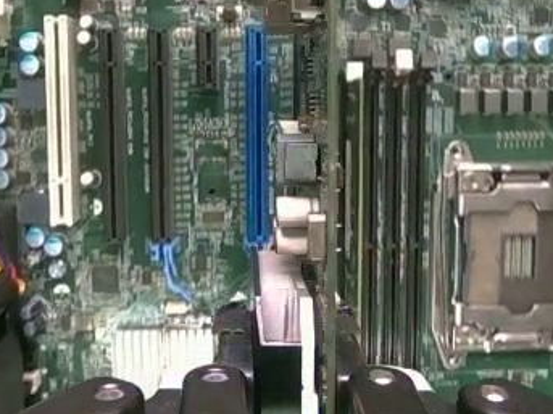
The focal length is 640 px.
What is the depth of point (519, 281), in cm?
27.9
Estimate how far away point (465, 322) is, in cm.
28.0
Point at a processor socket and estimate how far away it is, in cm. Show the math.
Position in the image: (516, 226)
Opposite edges: (516, 165), (516, 350)
Apparent size = 350 − 165 = 185 px
Actual size ≈ 8.3 cm
Depth = focal length × actual size ÷ apparent size = 640 × 8.3 ÷ 185 = 28.7 cm
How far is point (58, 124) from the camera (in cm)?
25.9
